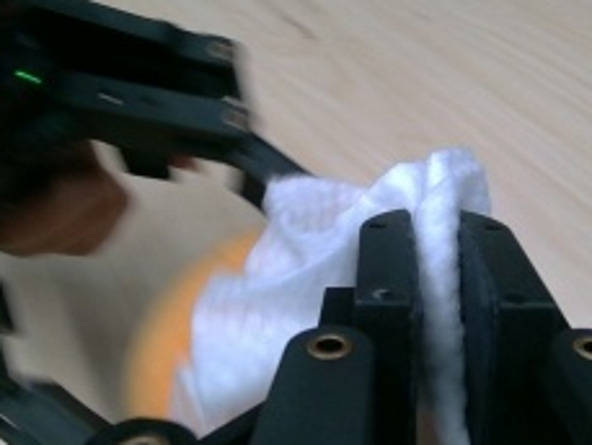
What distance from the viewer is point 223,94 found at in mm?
173

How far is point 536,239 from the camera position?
25.9 centimetres

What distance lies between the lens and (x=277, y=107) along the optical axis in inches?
13.88

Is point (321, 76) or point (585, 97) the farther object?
point (321, 76)

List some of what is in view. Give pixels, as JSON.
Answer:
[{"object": "wipe", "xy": [306, 254]}, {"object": "orange plush", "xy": [169, 329]}]

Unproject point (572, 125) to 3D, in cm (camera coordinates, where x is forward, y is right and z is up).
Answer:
(30.8, 16.1, 5.7)

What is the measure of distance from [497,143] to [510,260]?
0.806 feet

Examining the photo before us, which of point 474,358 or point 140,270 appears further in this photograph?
point 140,270

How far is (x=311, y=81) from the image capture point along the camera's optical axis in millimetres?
367

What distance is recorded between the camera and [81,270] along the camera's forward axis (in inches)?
11.28

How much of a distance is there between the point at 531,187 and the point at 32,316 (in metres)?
0.248

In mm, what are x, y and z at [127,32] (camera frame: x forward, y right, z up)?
(164, -46, 53)

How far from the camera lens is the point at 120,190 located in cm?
19.5

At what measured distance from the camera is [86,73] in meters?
0.160

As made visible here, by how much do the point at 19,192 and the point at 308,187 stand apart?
0.090 metres

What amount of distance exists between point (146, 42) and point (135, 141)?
29mm

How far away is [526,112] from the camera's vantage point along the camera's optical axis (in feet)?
1.050

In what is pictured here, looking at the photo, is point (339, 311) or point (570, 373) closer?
point (570, 373)
